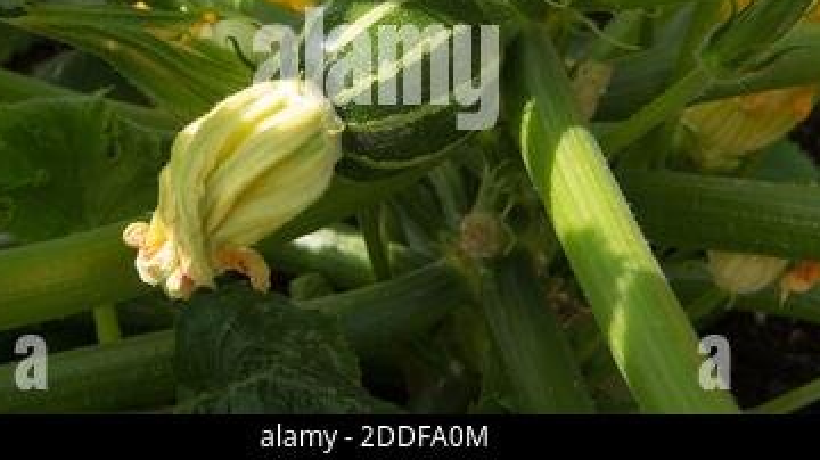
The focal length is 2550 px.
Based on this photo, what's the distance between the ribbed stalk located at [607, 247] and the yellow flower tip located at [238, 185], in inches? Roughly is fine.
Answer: 4
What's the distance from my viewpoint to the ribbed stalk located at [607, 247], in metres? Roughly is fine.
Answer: 0.77
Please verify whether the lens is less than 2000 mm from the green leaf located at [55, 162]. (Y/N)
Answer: Y
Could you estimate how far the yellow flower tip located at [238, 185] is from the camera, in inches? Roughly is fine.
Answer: 30
